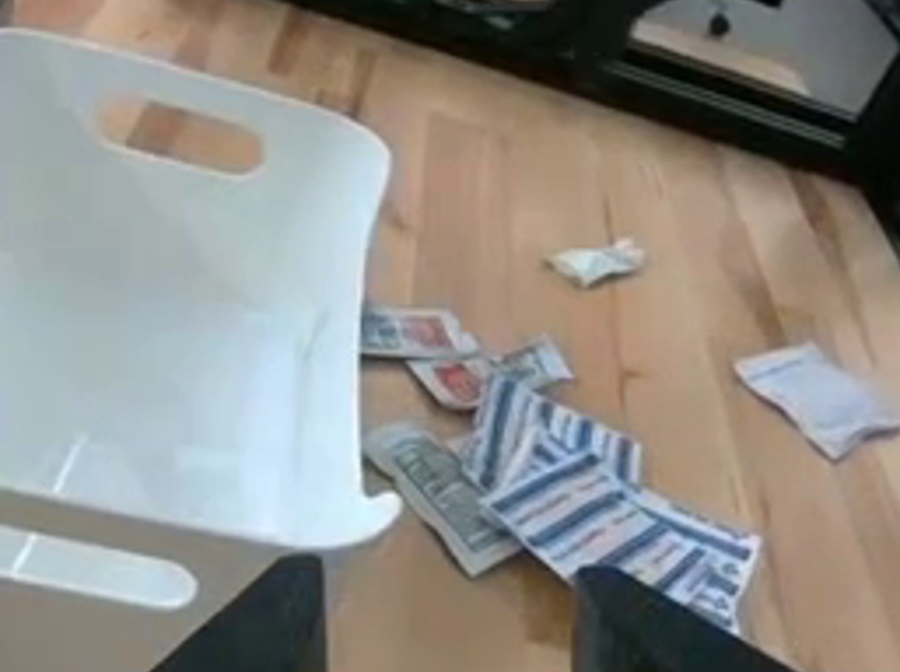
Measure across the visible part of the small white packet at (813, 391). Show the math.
Real size ≈ 5.5 cm
Opposite edges: (770, 354), (868, 439)
Apparent size = sqrt((868 - 770)^2 + (439 - 354)^2) = 130 px
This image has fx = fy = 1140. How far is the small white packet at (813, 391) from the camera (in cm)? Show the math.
Distance from the camera = focal length * real size / apparent size = 1140 * 5.5 / 130 = 48.2 cm
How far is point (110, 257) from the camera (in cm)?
39.3
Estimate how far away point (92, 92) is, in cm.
36.8
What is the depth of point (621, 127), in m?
0.654
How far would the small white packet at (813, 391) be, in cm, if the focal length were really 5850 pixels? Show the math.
Distance from the camera = focal length * real size / apparent size = 5850 * 5.5 / 130 = 247.5 cm
